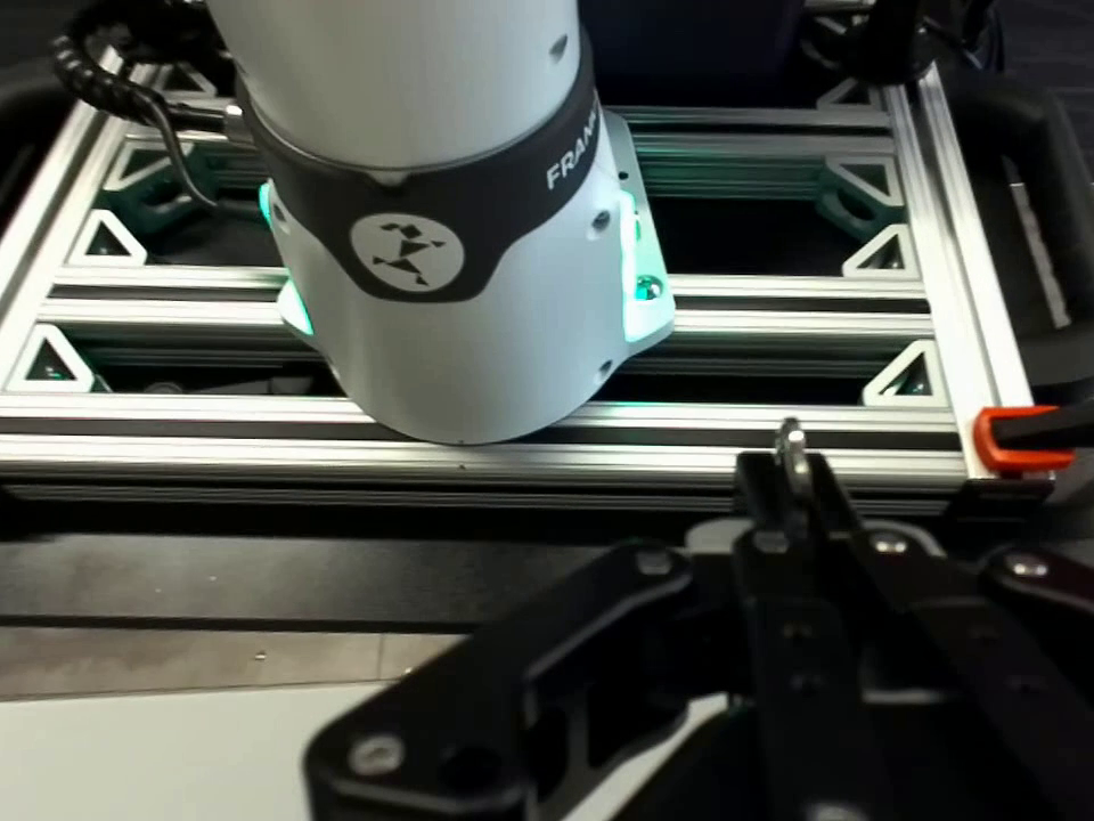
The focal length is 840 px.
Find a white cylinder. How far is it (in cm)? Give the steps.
Pixel: (399, 83)
Opposite edges: (246, 84), (571, 84)
Size in pixels = 571 − 246 = 325 px
Real size ≈ 9.7 cm
Distance from the camera = focal length × real size / size in pixels = 840 × 9.7 / 325 = 25.1 cm
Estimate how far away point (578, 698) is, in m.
0.102
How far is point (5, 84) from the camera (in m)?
0.506
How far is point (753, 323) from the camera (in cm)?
40.4
